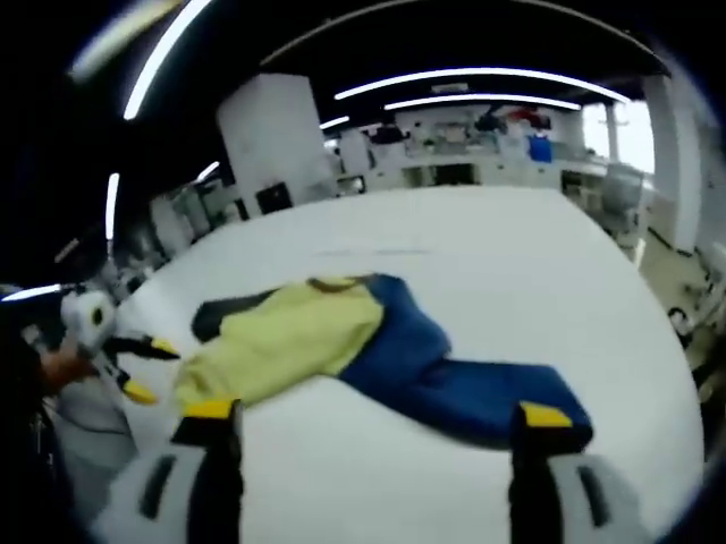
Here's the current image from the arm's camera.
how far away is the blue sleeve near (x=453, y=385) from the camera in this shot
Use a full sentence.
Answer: The blue sleeve near (x=453, y=385) sits 19.2 cm from the camera.
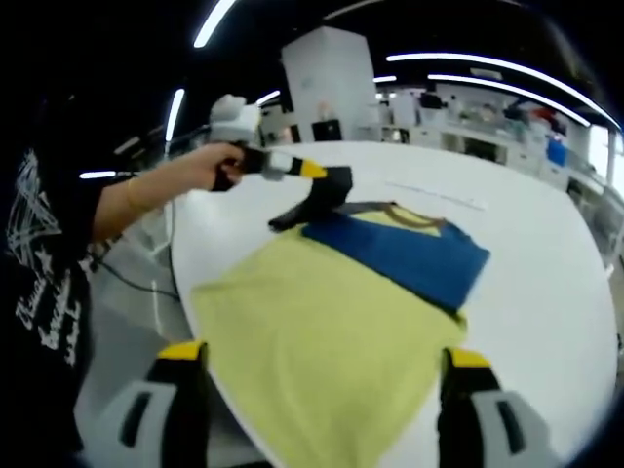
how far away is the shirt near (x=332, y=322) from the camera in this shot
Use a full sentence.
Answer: The shirt near (x=332, y=322) sits 23.4 cm from the camera.
